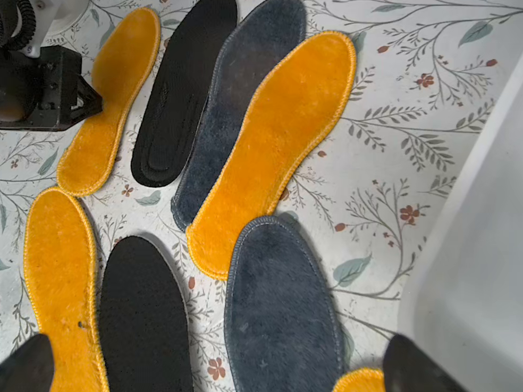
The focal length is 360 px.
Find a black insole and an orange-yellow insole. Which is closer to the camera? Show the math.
Black insole: pixel (182, 83), depth ≈ 38.7 cm
Orange-yellow insole: pixel (298, 99), depth ≈ 32.8 cm
Compare the depths: 32.8 < 38.7
Closer: orange-yellow insole
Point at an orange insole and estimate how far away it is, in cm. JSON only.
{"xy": [58, 231], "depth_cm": 36.0}
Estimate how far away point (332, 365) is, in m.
0.238
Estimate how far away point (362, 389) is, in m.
0.226
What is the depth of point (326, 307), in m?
0.255
